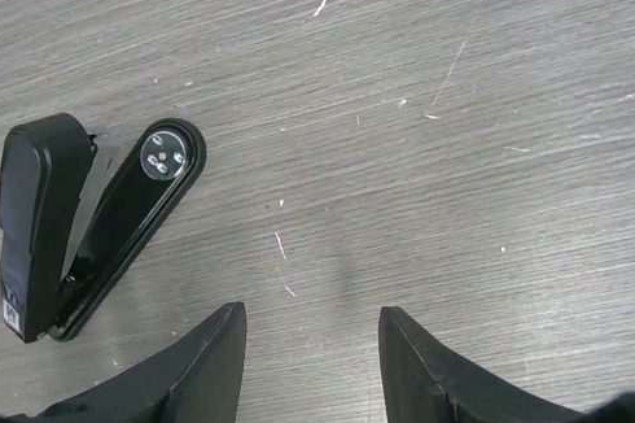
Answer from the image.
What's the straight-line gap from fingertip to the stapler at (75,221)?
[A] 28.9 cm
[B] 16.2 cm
B
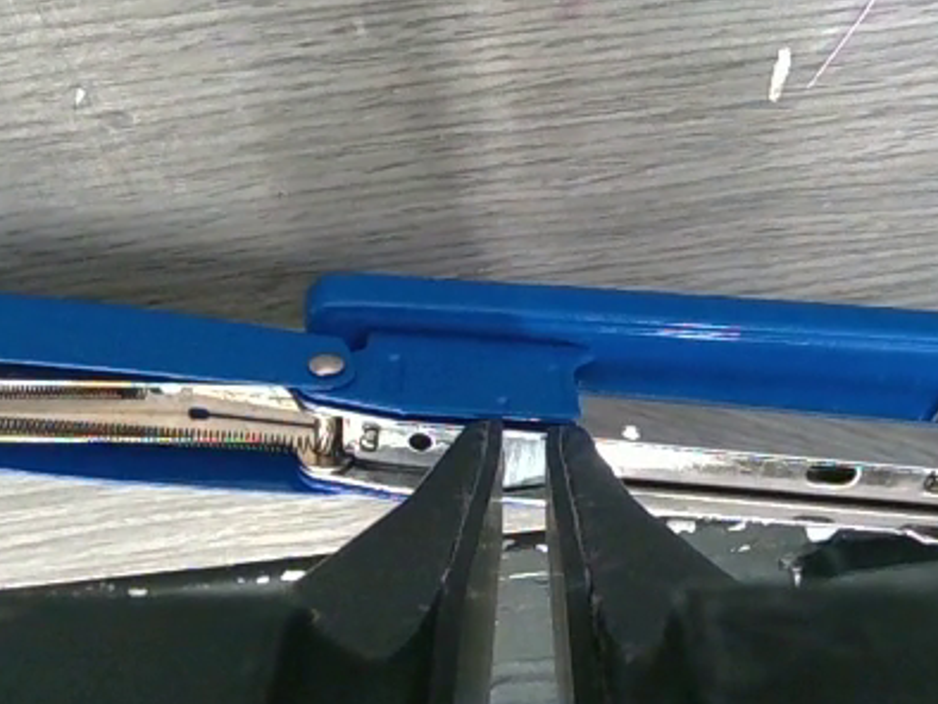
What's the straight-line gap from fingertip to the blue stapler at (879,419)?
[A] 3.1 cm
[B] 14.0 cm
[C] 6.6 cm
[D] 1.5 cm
C
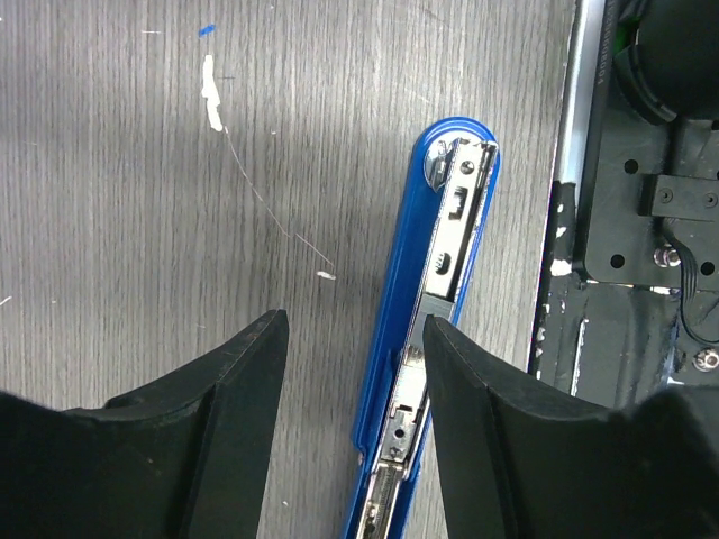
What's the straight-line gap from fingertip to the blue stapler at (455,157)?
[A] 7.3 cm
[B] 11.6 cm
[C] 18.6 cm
A
